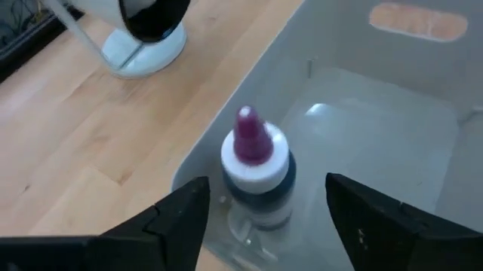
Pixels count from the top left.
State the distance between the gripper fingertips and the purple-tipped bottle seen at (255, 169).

1.7 centimeters.

